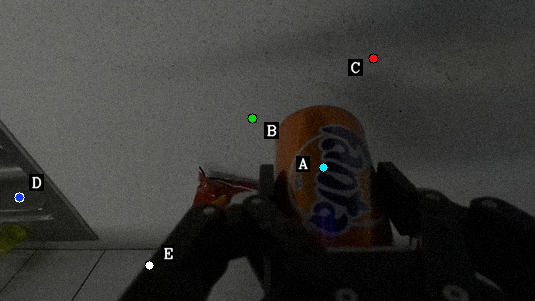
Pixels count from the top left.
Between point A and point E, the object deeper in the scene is point A.
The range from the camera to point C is 34.4 cm.
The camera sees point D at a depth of 65.6 cm.
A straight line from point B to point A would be 29.3 cm long.
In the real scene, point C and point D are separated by 75.0 cm, point to point.
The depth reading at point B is 41.8 cm.
